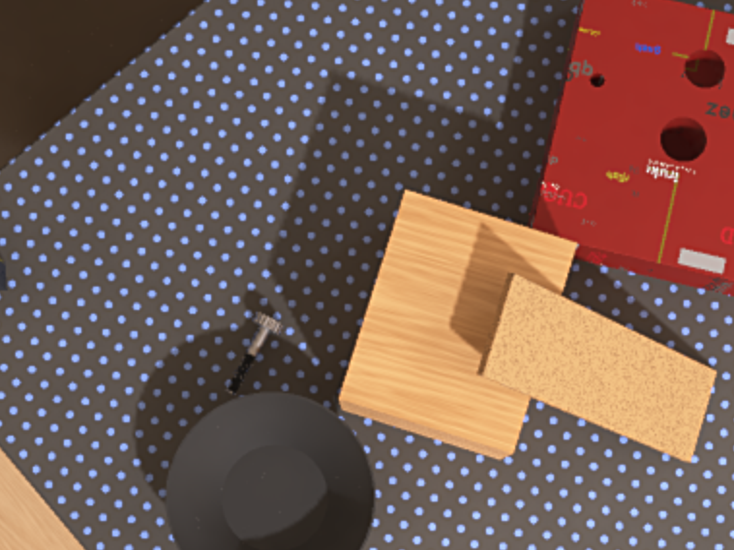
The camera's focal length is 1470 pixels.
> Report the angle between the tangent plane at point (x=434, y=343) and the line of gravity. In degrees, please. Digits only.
90
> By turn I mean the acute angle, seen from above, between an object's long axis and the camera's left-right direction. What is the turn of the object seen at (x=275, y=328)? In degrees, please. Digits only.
62
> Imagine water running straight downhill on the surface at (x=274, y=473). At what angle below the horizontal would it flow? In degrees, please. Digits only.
0
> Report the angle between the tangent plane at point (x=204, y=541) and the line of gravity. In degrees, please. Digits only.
37
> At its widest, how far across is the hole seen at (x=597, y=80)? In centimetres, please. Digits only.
1
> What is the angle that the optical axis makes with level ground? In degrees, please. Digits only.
81
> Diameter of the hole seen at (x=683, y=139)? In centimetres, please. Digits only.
3
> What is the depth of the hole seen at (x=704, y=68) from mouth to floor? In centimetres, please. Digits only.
2
